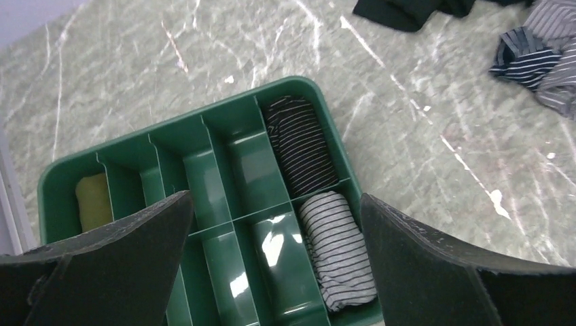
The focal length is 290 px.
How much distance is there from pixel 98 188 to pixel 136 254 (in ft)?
0.915

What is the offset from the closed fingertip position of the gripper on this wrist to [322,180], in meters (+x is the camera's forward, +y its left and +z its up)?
(0.140, -0.041, 0.002)

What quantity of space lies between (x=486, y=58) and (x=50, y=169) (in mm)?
522

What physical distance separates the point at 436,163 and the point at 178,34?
0.398 metres

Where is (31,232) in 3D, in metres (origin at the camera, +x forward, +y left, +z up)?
(0.380, 0.335, -0.089)

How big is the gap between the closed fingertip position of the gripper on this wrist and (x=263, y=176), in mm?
211

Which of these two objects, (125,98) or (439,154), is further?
(125,98)

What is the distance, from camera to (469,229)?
1.045 feet

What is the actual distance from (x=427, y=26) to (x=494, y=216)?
25.6 cm

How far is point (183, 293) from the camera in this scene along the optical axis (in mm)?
336

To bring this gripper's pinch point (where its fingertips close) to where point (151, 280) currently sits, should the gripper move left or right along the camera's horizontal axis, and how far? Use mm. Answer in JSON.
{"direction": "left", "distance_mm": 43}

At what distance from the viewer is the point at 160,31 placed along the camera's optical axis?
1.444ft

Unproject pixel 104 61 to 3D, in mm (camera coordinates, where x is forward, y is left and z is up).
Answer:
(437, 275, 156)

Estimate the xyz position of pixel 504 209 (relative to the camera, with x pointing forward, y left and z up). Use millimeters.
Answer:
(319, -239, -49)

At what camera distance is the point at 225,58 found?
0.414 meters

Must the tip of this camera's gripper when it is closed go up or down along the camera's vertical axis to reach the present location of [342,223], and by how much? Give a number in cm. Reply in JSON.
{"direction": "down", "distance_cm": 3.8}

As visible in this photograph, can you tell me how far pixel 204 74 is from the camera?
1.348 ft

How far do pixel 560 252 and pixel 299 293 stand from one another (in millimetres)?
276

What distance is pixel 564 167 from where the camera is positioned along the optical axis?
12.73 inches

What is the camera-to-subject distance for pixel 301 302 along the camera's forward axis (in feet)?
1.042

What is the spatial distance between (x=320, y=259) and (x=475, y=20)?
37.1 cm

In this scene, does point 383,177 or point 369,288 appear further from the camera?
point 383,177

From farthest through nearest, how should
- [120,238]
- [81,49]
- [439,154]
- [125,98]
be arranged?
1. [81,49]
2. [125,98]
3. [439,154]
4. [120,238]

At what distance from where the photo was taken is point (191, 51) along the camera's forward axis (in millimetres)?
424

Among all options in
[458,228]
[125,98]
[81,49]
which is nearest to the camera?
[458,228]

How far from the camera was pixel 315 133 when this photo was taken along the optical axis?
0.304 m

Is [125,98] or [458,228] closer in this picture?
[458,228]
